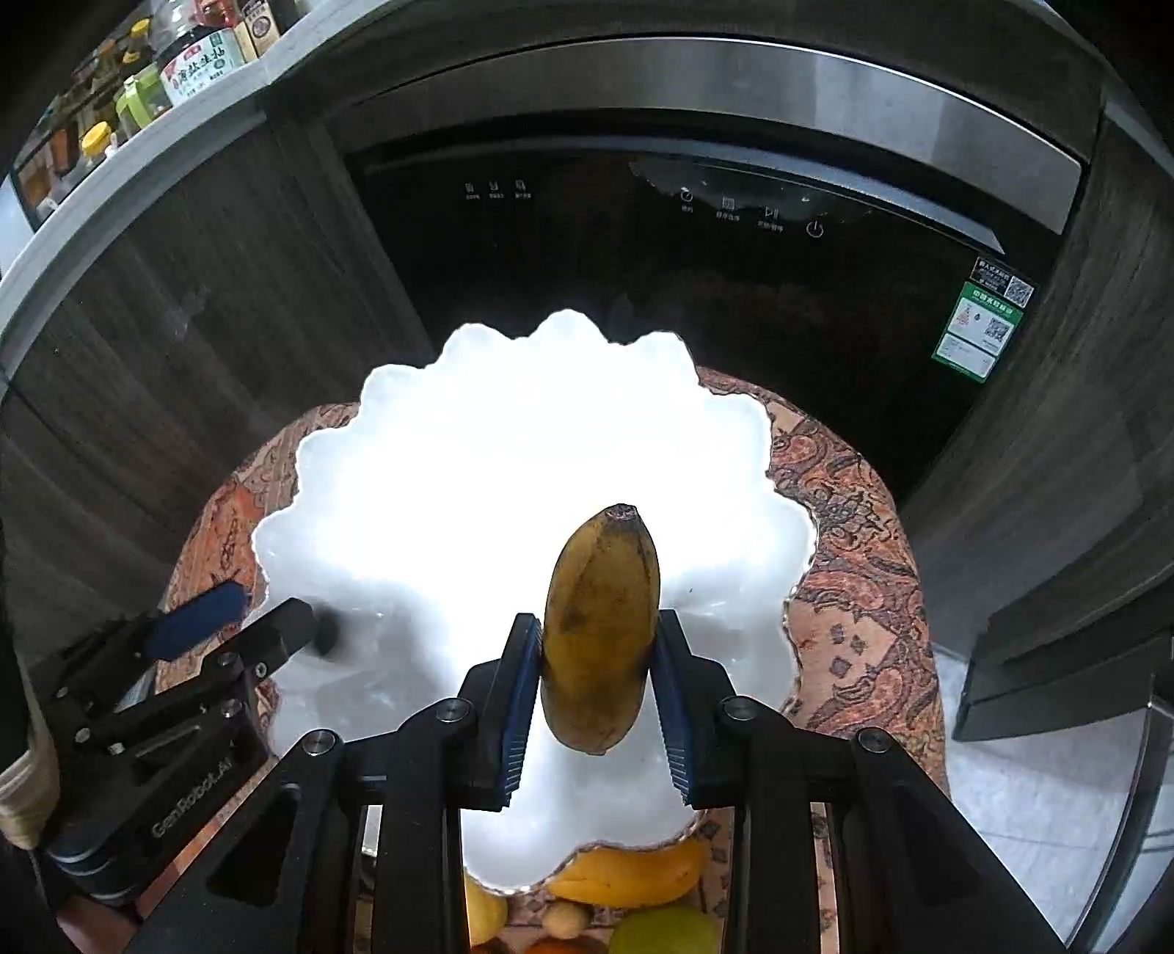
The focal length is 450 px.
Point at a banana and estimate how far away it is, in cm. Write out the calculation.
Location: (605, 581)
Opposite edges: (544, 620), (654, 635)
Apparent size = √((654 - 544)² + (635 - 620)²) = 111 px
Physical size ≈ 2.6 cm
Depth = focal length × physical size / apparent size = 450 × 2.6 / 111 = 10.5 cm
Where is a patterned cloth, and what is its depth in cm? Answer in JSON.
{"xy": [853, 614], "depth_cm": 20.8}
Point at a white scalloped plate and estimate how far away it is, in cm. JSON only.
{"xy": [430, 518], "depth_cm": 26.6}
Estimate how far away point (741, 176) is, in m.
0.205
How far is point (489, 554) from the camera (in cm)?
25.4
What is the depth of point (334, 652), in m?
0.217
